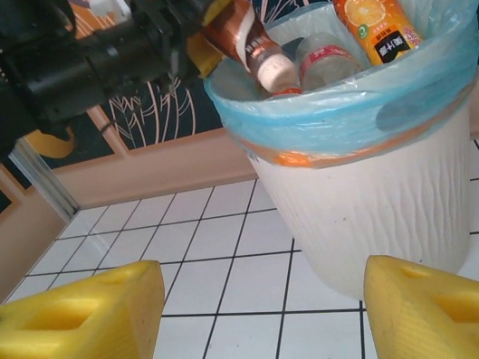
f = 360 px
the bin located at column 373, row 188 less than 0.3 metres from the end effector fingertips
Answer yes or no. Yes.
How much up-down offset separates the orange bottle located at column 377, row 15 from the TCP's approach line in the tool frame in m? up: 0.028
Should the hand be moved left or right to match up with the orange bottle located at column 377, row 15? right
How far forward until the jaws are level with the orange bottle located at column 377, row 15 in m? 0.330
